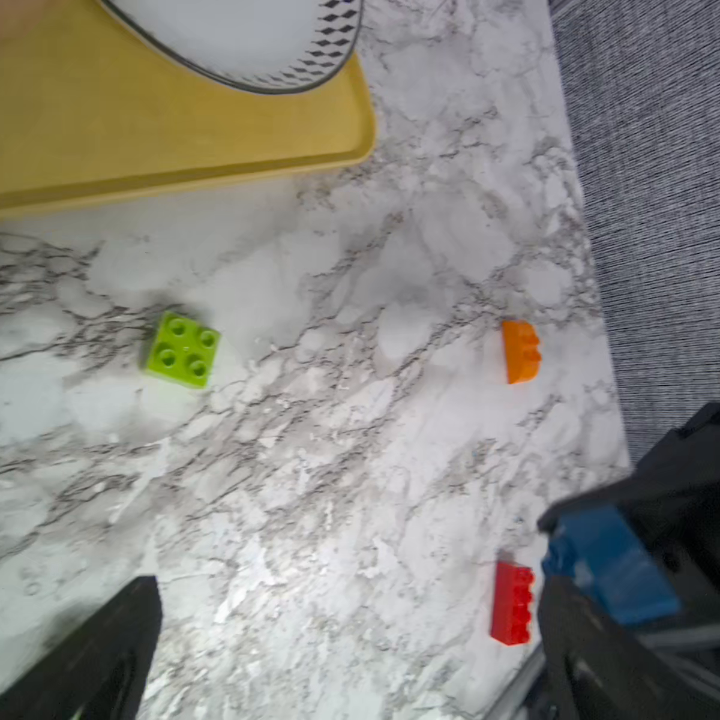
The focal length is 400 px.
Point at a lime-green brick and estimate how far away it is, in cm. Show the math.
Location: (184, 346)
Edges: (174, 380), (193, 320)
Span in the image = sqrt((193 - 174)**2 + (380 - 320)**2) = 63 px
Actual span ~ 3.1 cm
Distance from the camera = focal length * actual span / span in the image = 400 * 3.1 / 63 = 19.7 cm
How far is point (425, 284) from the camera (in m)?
0.35
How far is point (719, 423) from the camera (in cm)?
15.1
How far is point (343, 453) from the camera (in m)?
0.29
